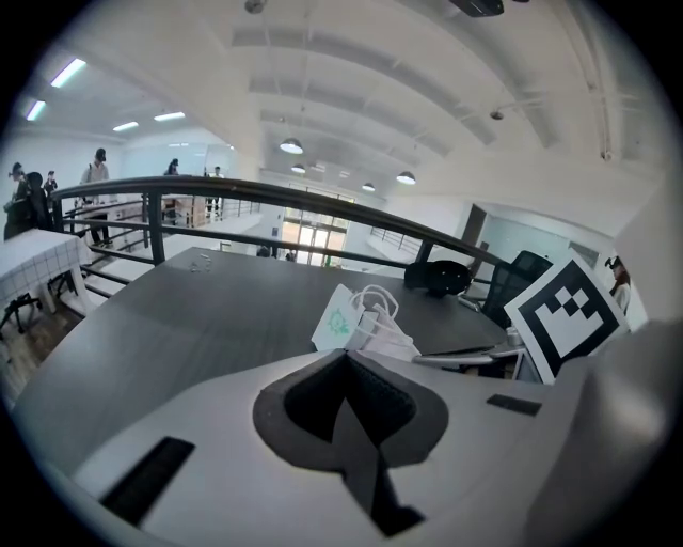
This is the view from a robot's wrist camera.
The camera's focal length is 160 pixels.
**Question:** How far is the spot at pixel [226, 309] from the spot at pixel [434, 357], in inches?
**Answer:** Best guess: 14.0 in.

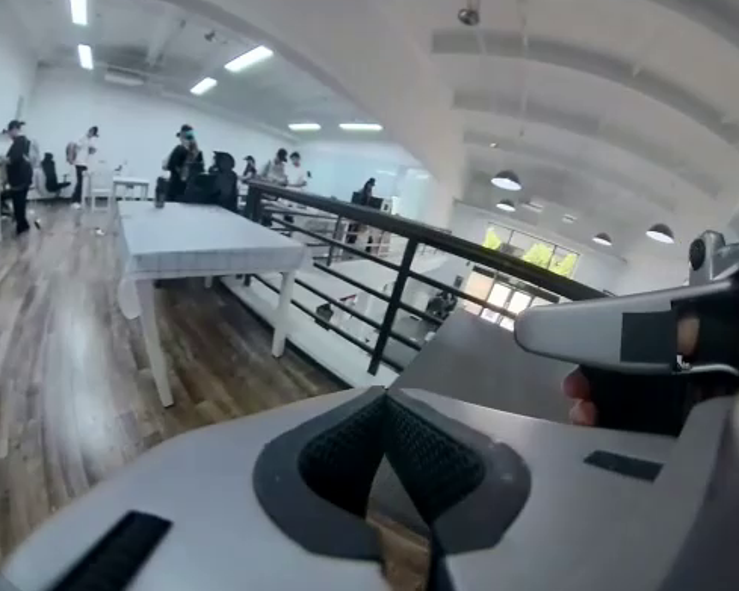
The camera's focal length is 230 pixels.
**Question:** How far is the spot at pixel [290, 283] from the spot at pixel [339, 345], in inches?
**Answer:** Best guess: 22.6 in.

